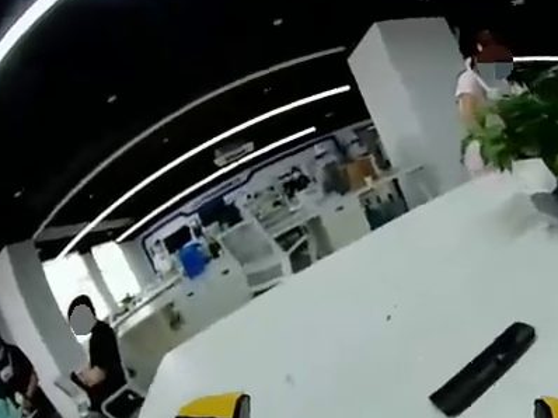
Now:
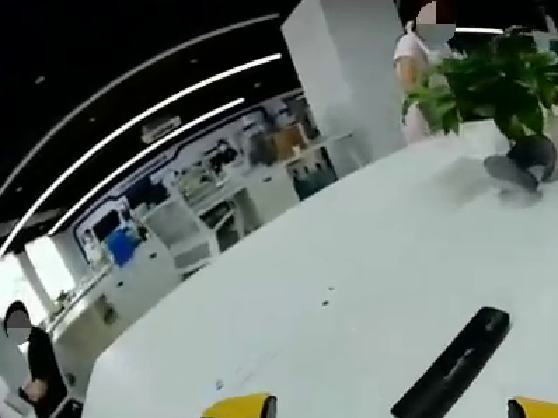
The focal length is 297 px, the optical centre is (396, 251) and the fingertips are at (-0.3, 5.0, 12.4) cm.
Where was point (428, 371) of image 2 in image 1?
[464, 370]
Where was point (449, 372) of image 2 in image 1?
[482, 371]
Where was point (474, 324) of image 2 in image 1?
[506, 336]
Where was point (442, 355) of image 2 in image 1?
[476, 358]
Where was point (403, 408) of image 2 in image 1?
[440, 397]
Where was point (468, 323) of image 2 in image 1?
[501, 334]
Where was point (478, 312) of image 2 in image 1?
[510, 326]
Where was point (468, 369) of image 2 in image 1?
[497, 370]
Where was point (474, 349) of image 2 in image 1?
[504, 355]
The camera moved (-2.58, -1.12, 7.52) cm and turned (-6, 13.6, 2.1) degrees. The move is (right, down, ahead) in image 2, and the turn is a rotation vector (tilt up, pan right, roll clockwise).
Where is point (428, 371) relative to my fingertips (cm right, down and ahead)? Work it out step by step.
Same point in image 1: (464, 370)
Lens distortion: too large to triangulate
Depth by eye ≈ 26.0 cm
Right of the camera ≈ 3.0 cm
Down from the camera ≈ 11.2 cm
From the fingertips = (right, down, depth) − fingertips = (3.0, 11.2, 26.0) − (-0.3, 5.0, 12.4) = (3.3, 6.2, 13.6) cm
Is that point where the fingertips would close? no
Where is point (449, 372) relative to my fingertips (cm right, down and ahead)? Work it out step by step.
Same point in image 1: (482, 371)
Lens distortion: too large to triangulate
Depth by eye ≈ 25.1 cm
Right of the camera ≈ 4.8 cm
Down from the camera ≈ 11.0 cm
From the fingertips = (right, down, depth) − fingertips = (4.8, 11.0, 25.1) − (-0.3, 5.0, 12.4) = (5.1, 6.0, 12.7) cm
Is that point where the fingertips would close? no
